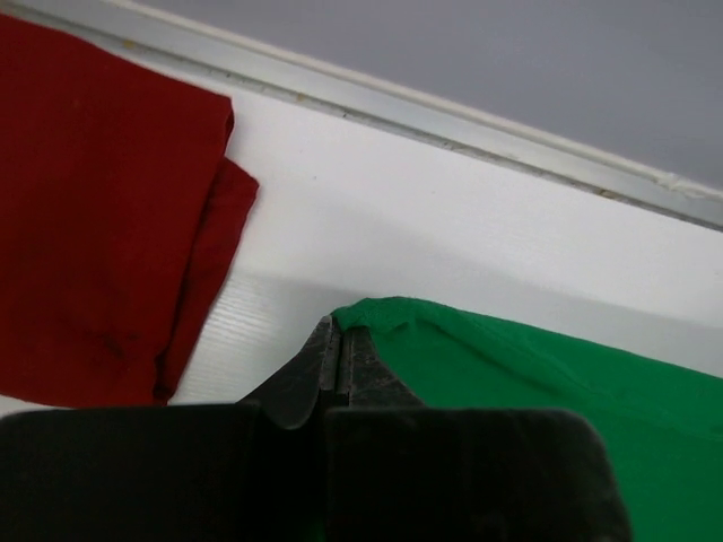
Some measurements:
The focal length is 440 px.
> Order pixel <610, 236> and the dark red t-shirt at <92, 203> by distance to the camera: which is closest?
dark red t-shirt at <92, 203>
> Order pixel <128, 166> and pixel <490, 103> by distance to the camera: which is closest?
pixel <128, 166>
> Along the viewing direction, how far away is pixel <102, 307> in centimetres? Just the number.
26.4
> Could you estimate how far pixel <653, 490> is from the camera in centimetres? Just the number.
29.4
> Please tell me the depth of pixel <150, 337> as seen from the camera. Use centimetres. Just the number.
27.2
> Report the depth value at pixel <145, 110>. Use centimetres. Just the number.
27.4
